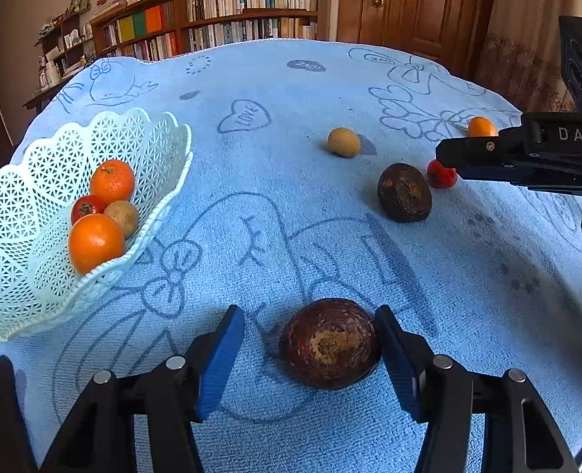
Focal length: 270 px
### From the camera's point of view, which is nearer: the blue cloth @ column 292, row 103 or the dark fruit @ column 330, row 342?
The dark fruit

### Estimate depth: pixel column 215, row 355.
8.1 cm

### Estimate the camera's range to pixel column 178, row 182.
12.5 cm

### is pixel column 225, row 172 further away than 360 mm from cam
No

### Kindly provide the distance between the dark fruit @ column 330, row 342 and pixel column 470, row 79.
167.8 cm

